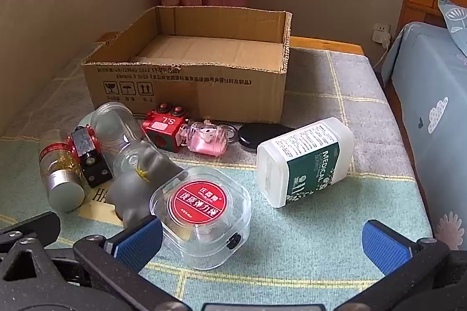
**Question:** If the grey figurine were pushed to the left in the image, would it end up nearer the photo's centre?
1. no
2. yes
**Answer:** 1

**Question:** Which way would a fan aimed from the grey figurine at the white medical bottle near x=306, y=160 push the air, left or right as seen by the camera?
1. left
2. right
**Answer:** 2

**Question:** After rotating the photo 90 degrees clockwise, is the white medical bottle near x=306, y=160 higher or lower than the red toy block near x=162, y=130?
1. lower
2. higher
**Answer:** 1

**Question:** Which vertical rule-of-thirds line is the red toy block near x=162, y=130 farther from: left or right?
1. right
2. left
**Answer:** 1

